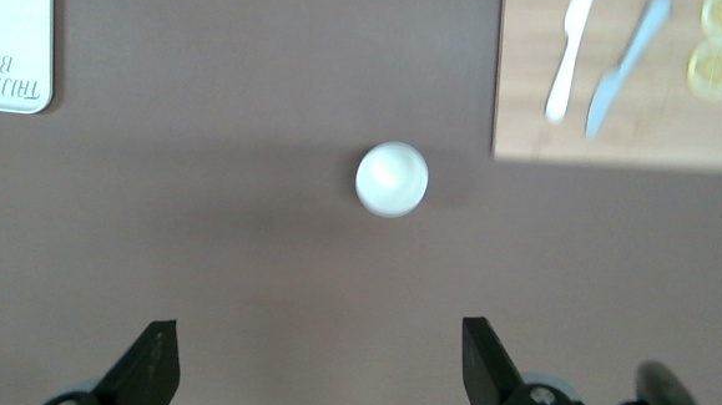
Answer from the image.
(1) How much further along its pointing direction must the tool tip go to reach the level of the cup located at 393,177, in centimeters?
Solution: 39.6 cm
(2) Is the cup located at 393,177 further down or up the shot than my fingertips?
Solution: up
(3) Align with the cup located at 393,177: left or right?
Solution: right
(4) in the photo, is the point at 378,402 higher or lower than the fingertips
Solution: lower
